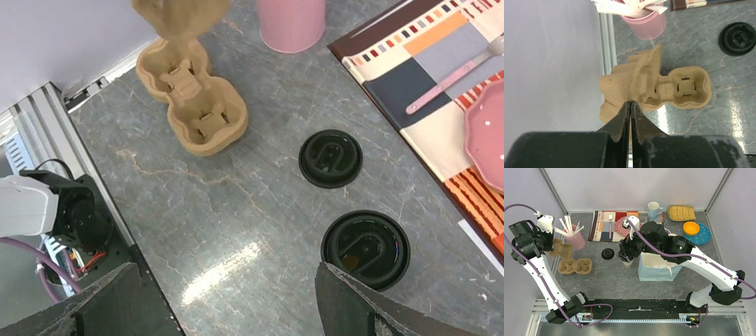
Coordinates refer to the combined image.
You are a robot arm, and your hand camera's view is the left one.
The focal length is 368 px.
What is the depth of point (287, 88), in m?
0.574
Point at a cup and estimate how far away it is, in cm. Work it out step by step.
Pixel: (291, 20)
Edge pixels: (259, 24), (324, 24)
Size in pixels = 324 − 259 = 65 px
Real size ≈ 10.0 cm
Depth = focal length × real size / size in pixels = 368 × 10.0 / 65 = 56.6 cm
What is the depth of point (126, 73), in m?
0.641
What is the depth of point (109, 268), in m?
0.544
